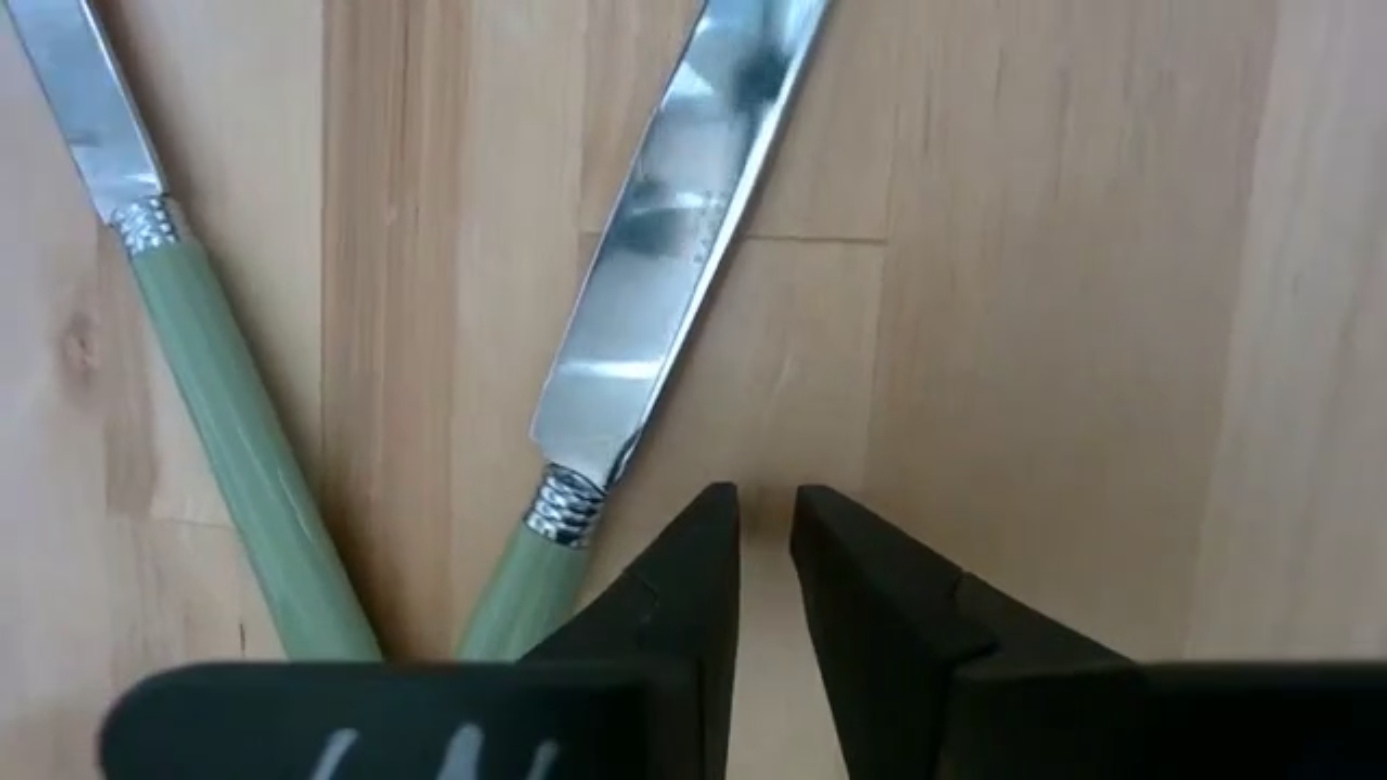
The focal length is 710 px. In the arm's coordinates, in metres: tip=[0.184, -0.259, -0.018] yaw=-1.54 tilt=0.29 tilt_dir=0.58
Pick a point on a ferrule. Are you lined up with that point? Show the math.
Ferrule: at (568, 503)
Where the gripper would land: (764, 519)
Gap right in the picture ≈ -0.024 m
Gap up in the picture ≈ 0.007 m
Picture right, in the arm's axes = (cos(yaw), sin(yaw)) = (cos(-1.54), sin(-1.54)) = (0.031, -1.000)
Picture up, in the arm's axes = (-sin(yaw), cos(yaw)) = (1.000, 0.031)
Move = gap right × picture right + gap up × picture up = -0.024 × (0.031, -1.000) + 0.007 × (1.000, 0.031) = (0.006, 0.024) m
New position = tip + move = (0.184, -0.259) + (0.006, 0.024) = (0.190, -0.235) m
Distance to move = √(0.006² + 0.024²) = 0.025 m
Lined up (within 0.02 m)? 0.025 ≥ 0.02, so no
